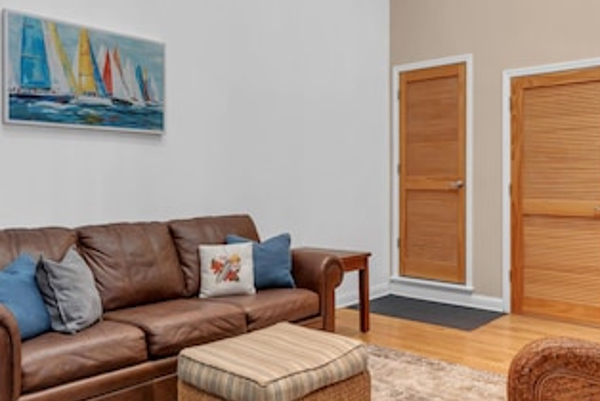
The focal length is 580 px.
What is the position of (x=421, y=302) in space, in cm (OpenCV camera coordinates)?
(109, 92, 532)

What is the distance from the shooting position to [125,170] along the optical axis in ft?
11.8

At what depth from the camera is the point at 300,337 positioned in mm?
2677

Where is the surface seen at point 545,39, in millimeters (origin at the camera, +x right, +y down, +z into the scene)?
(1928, -1275, 4611)

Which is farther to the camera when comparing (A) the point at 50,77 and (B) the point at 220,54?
(B) the point at 220,54

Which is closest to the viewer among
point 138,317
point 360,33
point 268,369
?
point 268,369

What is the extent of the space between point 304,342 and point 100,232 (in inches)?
53.7

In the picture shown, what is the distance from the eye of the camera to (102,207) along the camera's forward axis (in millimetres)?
3481

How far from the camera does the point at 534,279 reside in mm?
4804

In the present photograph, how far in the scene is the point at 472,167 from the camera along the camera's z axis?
16.6ft

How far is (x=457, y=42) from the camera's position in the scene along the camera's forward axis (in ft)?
16.7

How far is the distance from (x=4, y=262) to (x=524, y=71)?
399cm

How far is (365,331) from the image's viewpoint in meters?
4.30

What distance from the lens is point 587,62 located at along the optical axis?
4.41 meters

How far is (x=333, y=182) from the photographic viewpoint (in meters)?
5.04

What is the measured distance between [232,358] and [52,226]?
1461 mm

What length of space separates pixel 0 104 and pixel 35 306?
1.15 meters

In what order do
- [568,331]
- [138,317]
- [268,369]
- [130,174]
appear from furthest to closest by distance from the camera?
[568,331]
[130,174]
[138,317]
[268,369]

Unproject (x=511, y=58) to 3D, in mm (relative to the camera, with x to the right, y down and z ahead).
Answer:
(1724, -1169, 4793)

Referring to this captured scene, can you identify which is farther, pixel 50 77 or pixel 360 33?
pixel 360 33

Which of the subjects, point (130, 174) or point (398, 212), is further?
point (398, 212)

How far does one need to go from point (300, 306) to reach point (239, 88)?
5.60 ft

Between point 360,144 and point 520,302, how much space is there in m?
1.91
